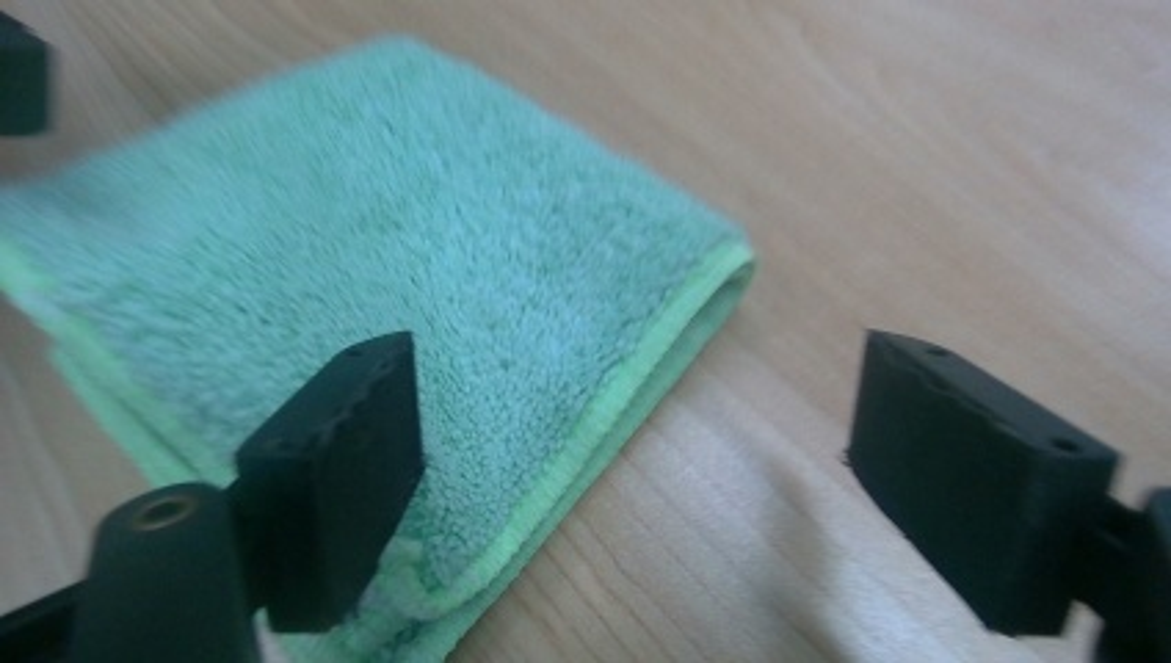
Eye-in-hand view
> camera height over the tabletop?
around 131 mm
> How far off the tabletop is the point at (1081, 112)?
around 0 mm
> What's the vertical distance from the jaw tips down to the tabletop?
around 29 mm
